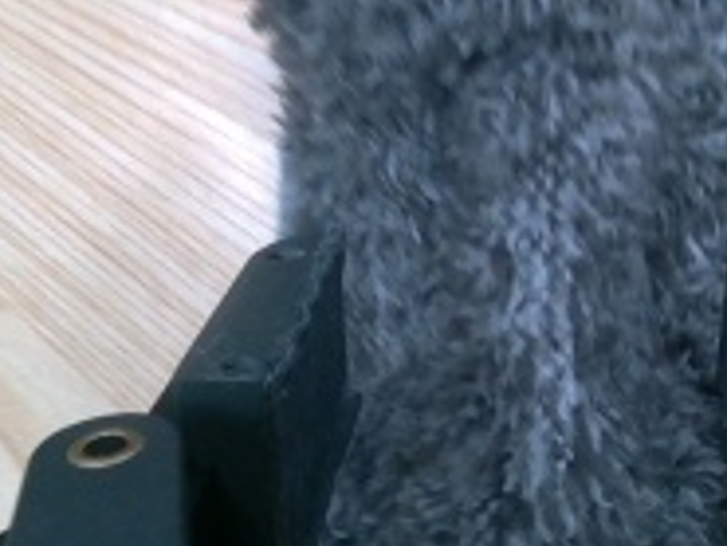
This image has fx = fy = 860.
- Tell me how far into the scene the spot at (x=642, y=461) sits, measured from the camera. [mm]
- Close to 92 mm.
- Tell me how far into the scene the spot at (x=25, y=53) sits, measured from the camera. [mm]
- Close to 194 mm.
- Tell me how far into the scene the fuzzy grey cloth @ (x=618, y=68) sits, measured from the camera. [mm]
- Close to 111 mm.
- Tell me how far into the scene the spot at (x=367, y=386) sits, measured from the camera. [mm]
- Close to 106 mm.
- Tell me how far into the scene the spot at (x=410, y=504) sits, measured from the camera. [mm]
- Close to 96 mm.
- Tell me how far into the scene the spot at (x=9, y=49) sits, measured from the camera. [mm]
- Close to 196 mm.
